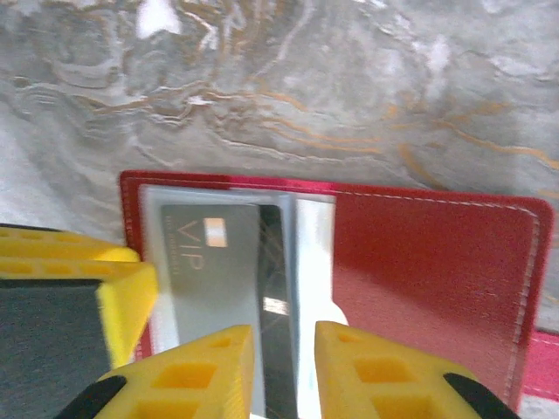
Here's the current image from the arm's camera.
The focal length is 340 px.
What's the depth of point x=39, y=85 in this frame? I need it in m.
Its depth is about 0.167 m.
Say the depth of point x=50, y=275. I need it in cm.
Maybe 10.2 cm.
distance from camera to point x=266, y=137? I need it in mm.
Approximately 124 mm.
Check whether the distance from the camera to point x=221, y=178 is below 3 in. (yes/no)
no
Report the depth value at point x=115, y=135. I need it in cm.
Looks like 15.4 cm.
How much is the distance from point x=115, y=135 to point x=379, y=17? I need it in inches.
About 4.7 in, straight-line.
